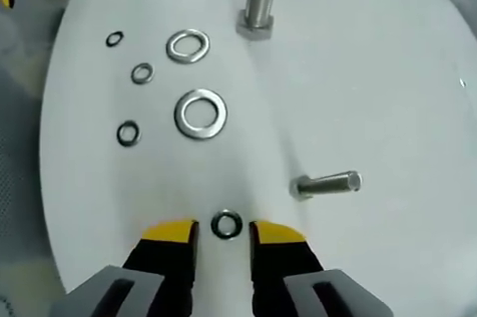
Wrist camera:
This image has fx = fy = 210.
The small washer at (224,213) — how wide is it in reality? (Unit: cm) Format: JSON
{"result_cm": 1.9}
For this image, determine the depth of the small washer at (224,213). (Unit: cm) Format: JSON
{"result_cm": 12.5}
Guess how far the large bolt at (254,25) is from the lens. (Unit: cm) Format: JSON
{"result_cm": 15.3}
